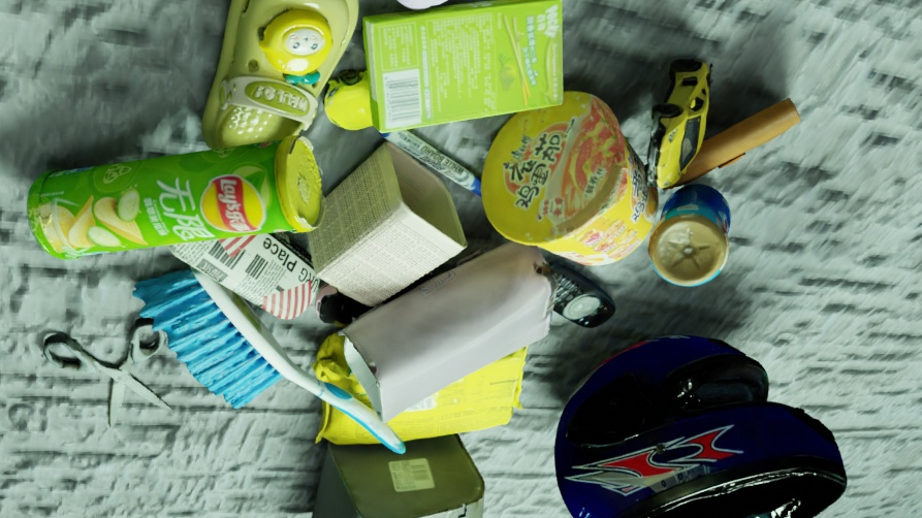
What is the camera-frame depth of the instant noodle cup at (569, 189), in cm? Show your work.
Edges: (481, 189), (657, 190)
Actual span across the view ≈ 15.5 cm
Apparent span = √((657 − 481)² + (190 − 189)²) = 176 px
Focal length ≈ 950 px
Depth = focal length × actual span ÷ apparent span = 950 × 15.5 ÷ 176 = 83.7 cm
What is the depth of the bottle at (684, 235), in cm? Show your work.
Edges: (691, 184), (691, 286)
Actual span across the view ≈ 9.5 cm
Apparent span = 286 − 184 = 102 px
Depth = focal length × actual span ÷ apparent span = 950 × 9.5 ÷ 102 = 88.5 cm
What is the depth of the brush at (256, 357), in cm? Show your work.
Edges: (178, 270), (399, 454)
Actual span across the view ≈ 28.0 cm
Apparent span = √((399 − 178)² + (454 − 270)²) = 288 px
Depth = focal length × actual span ÷ apparent span = 950 × 28.0 ÷ 288 = 92.4 cm
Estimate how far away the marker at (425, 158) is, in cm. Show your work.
Edges: (385, 132), (480, 194)
Actual span across the view ≈ 10.1 cm
Apparent span = √((480 − 385)² + (194 − 132)²) = 113 px
Depth = focal length × actual span ÷ apparent span = 950 × 10.1 ÷ 113 = 84.9 cm
